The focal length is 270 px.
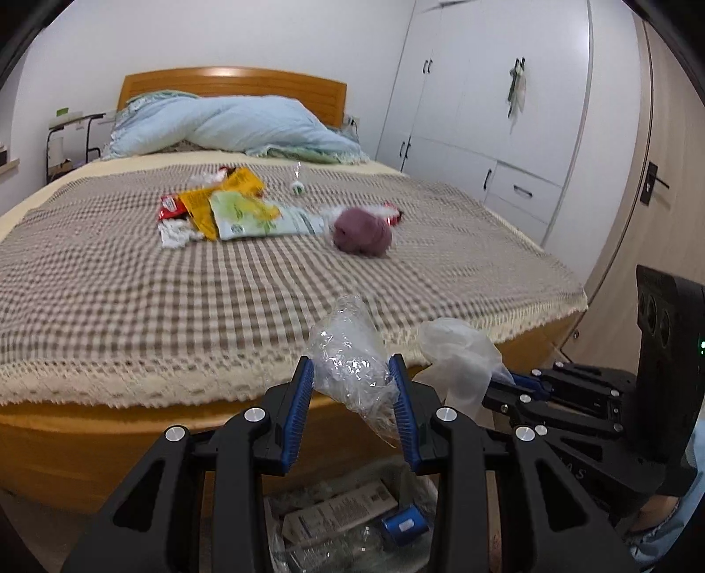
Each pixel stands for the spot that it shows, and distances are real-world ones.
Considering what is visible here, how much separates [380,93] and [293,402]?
2459mm

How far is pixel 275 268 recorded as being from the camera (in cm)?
27.1

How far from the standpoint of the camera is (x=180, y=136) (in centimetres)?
100.8

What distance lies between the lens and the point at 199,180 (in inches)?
16.41

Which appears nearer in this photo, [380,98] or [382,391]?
[382,391]

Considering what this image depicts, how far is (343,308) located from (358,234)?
0.198m

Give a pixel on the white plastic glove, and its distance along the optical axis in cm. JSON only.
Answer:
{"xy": [458, 352], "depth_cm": 14.3}

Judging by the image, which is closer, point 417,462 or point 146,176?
point 417,462

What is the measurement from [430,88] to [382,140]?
2.236 ft

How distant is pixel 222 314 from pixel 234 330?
19mm

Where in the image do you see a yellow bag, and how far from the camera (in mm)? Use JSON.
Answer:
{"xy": [199, 206], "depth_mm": 299}

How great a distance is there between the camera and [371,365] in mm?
114

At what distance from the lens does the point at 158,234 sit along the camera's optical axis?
0.928ft

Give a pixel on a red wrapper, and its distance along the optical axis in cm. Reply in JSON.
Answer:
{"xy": [169, 206], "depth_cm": 31.9}

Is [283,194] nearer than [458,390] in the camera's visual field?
No

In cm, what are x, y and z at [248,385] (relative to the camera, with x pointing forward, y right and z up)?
(17.0, -6.9, -6.1)

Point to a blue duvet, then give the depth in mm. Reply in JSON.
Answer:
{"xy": [229, 128], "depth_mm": 984}

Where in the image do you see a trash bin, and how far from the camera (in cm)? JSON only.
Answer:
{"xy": [352, 524], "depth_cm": 31.9}

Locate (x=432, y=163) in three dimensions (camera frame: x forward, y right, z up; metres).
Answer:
(1.590, 0.557, 0.882)

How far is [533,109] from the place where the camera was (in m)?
0.862

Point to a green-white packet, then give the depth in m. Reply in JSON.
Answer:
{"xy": [250, 216], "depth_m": 0.324}

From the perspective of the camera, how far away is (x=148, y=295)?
0.187 m

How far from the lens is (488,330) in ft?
0.943
